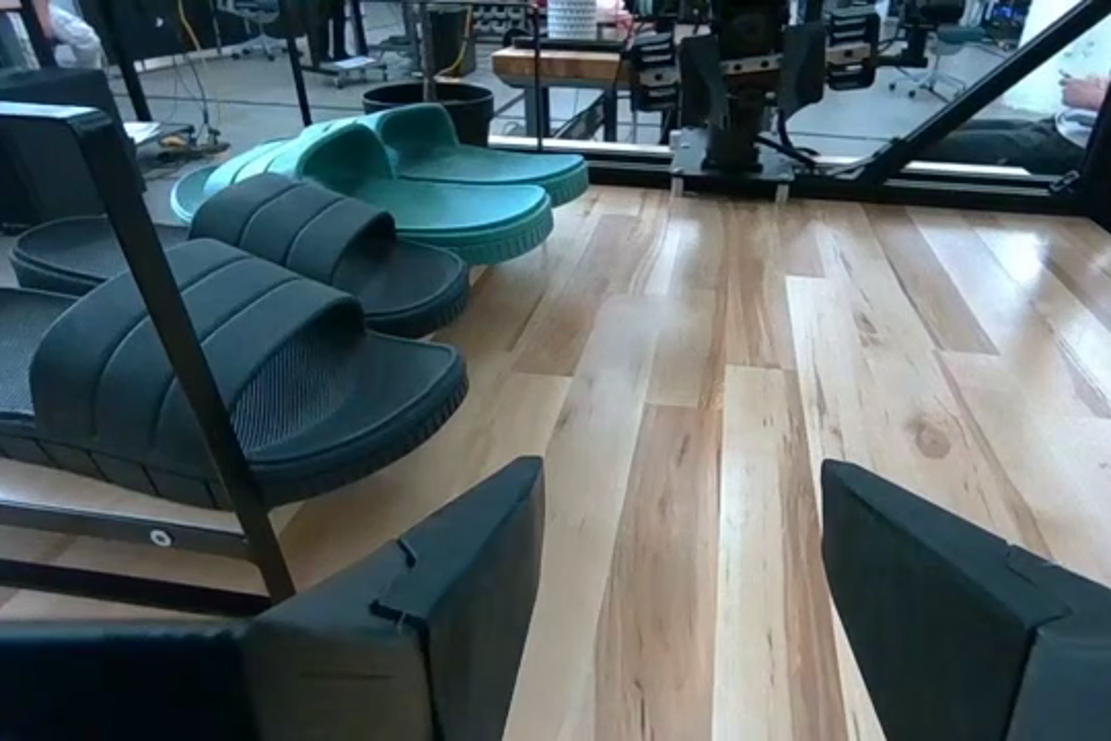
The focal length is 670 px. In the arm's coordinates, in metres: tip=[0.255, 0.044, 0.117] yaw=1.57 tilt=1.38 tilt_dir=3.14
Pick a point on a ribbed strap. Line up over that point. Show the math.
Ribbed strap: pixel (108, 398)
Where the gripper would land: below the picture
Error right in the picture ≈ -0.185 m
Error up in the picture ≈ 0.102 m
Picture right, in the arm's axes = (cos(yaw), sin(yaw)) = (cos(1.57), sin(1.57)) = (0.001, 1.000)
Picture up, in the arm's axes = (-sin(yaw), cos(yaw)) = (-1.000, 0.001)
Move = error right * picture right + error up * picture up = -0.185 * (0.001, 1.000) + 0.102 * (-1.000, 0.001) = (-0.102, -0.185) m
Target = tip + move = (0.255, 0.044) + (-0.102, -0.185) = (0.153, -0.141) m
Distance to move = sqrt((-0.102)^2 + (-0.185)^2) = 0.211 m
Already lined up (within 0.02 m)? 0.211 >= 0.02, so no
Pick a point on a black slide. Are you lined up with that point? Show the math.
Black slide: pixel (287, 219)
Where the gripper would land: below the picture
Error right in the picture ≈ -0.181 m
Error up in the picture ≈ 0.238 m
Picture right, in the arm's axes = (cos(yaw), sin(yaw)) = (cos(1.57), sin(1.57)) = (0.001, 1.000)
Picture up, in the arm's axes = (-sin(yaw), cos(yaw)) = (-1.000, 0.001)
Move = error right * picture right + error up * picture up = -0.181 * (0.001, 1.000) + 0.238 * (-1.000, 0.001) = (-0.238, -0.181) m
Target = tip + move = (0.255, 0.044) + (-0.238, -0.181) = (0.017, -0.137) m
Distance to move = sqrt((-0.238)^2 + (-0.181)^2) = 0.299 m
Lined up (within 0.02 m)? 0.299 >= 0.02, so no
